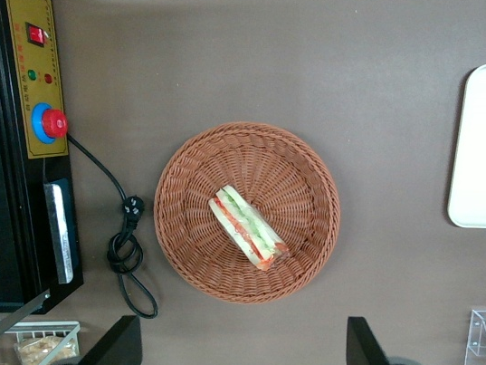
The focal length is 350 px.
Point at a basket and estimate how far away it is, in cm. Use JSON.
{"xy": [185, 167], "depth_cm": 55.4}
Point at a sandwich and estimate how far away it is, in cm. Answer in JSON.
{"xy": [249, 226], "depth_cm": 51.9}
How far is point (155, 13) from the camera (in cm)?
54.4
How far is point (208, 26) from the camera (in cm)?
54.7
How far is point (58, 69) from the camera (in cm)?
54.6
